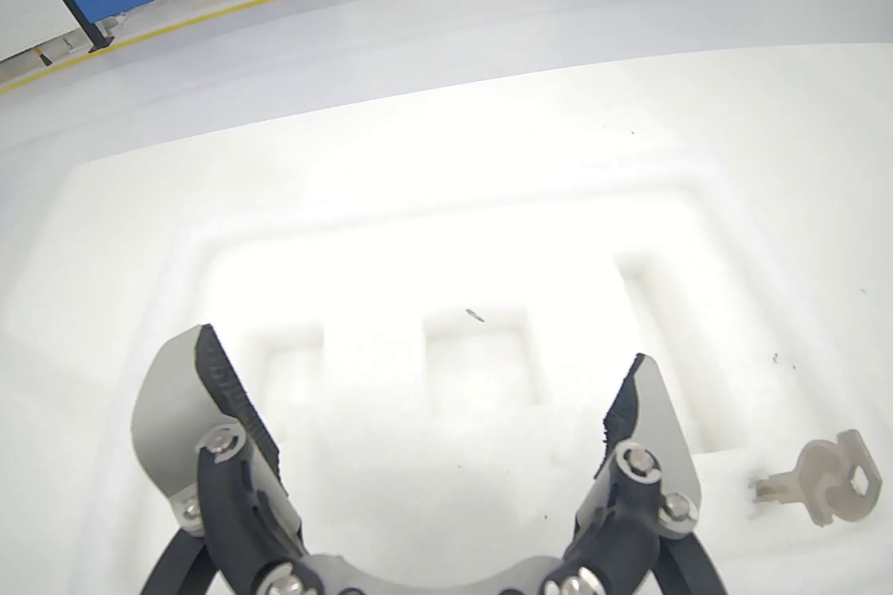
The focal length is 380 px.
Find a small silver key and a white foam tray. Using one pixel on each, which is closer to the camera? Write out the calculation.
Small silver key: at (824, 484), depth ≈ 11.0 cm
White foam tray: at (268, 279), depth ≈ 19.6 cm
Compare the depths: 11.0 < 19.6
Answer: small silver key
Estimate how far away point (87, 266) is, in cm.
26.7
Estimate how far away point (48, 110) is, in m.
1.868
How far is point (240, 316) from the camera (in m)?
0.188
